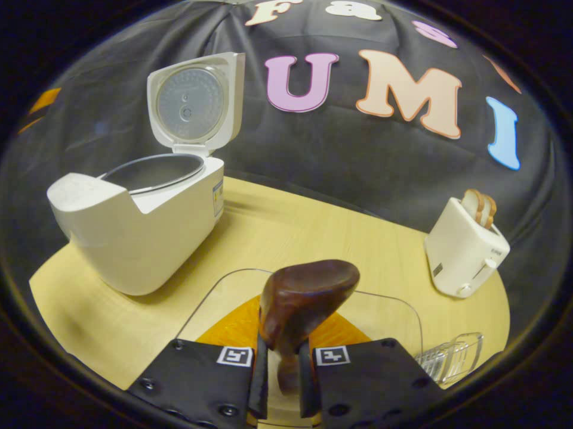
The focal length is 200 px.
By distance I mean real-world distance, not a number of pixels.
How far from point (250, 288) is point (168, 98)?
0.443 meters

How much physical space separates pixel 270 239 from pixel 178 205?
0.220 meters

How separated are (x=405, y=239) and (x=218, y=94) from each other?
0.587m

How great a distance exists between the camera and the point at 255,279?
297 mm

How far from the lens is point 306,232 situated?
17.31 inches

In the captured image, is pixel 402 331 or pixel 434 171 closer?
pixel 402 331

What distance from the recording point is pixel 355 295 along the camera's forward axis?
0.286 metres

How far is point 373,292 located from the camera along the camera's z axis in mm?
292

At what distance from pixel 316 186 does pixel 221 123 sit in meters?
0.491

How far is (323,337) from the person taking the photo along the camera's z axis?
0.273 feet

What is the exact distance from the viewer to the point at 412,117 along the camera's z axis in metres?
0.448

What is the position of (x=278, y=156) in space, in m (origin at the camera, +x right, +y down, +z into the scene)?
(-0.031, -0.259, 0.722)

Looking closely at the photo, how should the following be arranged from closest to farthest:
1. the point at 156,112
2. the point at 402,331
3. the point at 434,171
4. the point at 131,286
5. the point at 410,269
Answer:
the point at 131,286 → the point at 402,331 → the point at 156,112 → the point at 410,269 → the point at 434,171

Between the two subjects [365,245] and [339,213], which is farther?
[339,213]

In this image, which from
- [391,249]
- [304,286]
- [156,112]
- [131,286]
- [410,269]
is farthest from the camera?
[391,249]

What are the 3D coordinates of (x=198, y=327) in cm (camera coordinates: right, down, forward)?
(-12.1, 17.5, 19.9)

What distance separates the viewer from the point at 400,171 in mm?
560

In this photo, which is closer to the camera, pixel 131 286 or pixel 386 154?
pixel 131 286

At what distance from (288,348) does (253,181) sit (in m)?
0.801

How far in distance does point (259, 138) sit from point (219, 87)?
1.558 ft

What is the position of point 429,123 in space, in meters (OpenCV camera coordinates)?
(0.472, -0.348, 0.426)

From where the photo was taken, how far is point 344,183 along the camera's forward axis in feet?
2.199

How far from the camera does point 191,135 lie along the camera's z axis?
32.3cm
